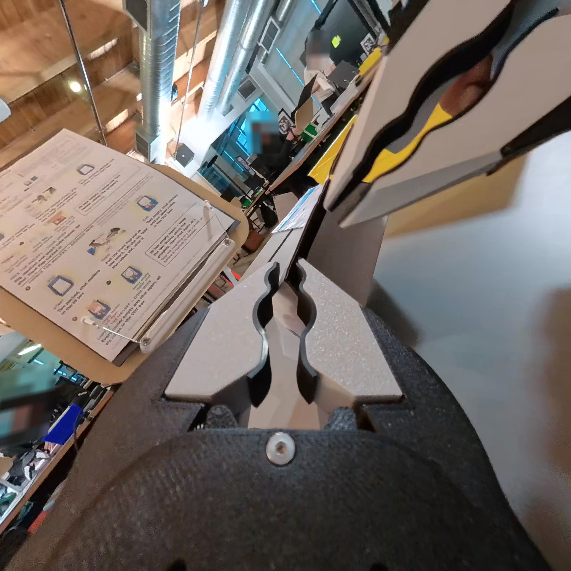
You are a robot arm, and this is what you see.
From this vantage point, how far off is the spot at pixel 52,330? 0.329 m
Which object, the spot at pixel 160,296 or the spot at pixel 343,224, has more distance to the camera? The spot at pixel 160,296
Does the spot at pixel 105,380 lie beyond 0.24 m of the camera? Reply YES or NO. YES
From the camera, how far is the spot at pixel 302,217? 0.717 m
